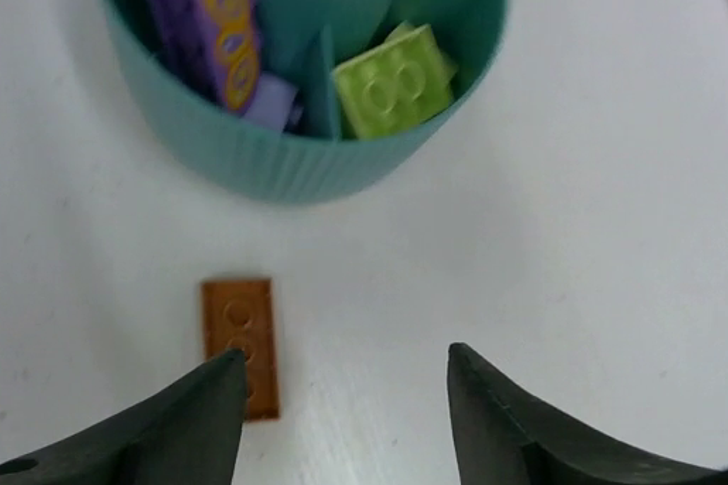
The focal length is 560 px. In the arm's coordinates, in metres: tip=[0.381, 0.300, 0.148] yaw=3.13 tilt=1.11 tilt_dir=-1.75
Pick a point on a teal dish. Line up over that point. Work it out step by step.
Teal dish: at (321, 14)
Spot straight below the gripper: (280, 378)
Error right in the picture ≈ -0.006 m, ignoring height (the point only appears right of the landing spot because of the viewpoint)
Error up in the picture ≈ 0.107 m
Picture right, in the arm's axes = (cos(yaw), sin(yaw)) = (cos(3.13), sin(3.13)) = (-1.000, 0.012)
Picture up, in the arm's axes = (-sin(yaw), cos(yaw)) = (-0.012, -1.000)
Move = error right × picture right + error up × picture up = -0.006 × (-1.000, 0.012) + 0.107 × (-0.012, -1.000) = (0.005, -0.107) m
New position = tip + move = (0.381, 0.300) + (0.005, -0.107) = (0.386, 0.193) m
Length of the move = √(0.005² + (-0.107)²) = 0.107 m
Lined up before the move (within 0.02 m)? 0.107 ≥ 0.02, so no
